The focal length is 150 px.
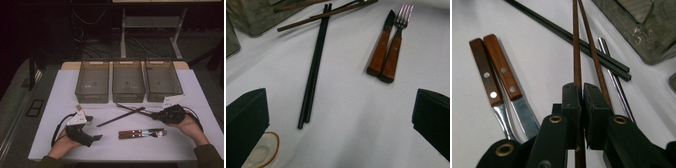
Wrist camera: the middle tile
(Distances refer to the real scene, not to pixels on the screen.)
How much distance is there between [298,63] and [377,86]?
99 mm

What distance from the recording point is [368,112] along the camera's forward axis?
15.7 cm

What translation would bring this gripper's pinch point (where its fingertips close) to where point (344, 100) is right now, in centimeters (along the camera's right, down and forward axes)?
(0.6, 1.0, 4.8)

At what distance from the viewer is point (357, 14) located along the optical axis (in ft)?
0.942

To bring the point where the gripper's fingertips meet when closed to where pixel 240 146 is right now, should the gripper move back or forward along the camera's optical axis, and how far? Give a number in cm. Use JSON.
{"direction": "back", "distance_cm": 5.5}

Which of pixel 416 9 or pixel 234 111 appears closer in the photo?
pixel 234 111

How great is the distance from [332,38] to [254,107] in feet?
0.599

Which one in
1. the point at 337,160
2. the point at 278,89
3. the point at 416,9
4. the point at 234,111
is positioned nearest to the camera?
the point at 234,111

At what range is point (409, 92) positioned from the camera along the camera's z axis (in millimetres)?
183

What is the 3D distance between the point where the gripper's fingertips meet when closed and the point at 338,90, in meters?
0.055

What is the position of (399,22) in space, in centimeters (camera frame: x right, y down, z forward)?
(11.0, -11.1, 28.2)

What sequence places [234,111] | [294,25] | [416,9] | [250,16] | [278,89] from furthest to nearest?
[416,9] > [294,25] > [250,16] > [278,89] > [234,111]

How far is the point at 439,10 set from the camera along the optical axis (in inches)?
13.89

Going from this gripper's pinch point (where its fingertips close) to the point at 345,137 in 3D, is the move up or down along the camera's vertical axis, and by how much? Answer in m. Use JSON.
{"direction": "down", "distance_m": 0.040}

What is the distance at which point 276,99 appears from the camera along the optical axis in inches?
5.86

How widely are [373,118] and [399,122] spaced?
26 millimetres

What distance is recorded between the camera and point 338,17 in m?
0.272

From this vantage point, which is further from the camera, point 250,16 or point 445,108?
point 250,16

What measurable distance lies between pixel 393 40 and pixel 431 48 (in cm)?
7.0

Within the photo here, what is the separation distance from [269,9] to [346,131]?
0.613 feet

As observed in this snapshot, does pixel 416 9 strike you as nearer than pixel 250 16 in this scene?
No

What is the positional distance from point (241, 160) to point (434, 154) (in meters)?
0.153

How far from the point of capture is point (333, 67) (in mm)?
190

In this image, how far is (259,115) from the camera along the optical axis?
0.072 meters

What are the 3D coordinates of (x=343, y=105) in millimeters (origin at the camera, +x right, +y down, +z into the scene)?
(6, 22, 158)

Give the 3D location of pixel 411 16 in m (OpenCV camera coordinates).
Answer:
(0.146, -0.135, 0.314)

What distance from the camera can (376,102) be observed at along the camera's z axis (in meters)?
0.167
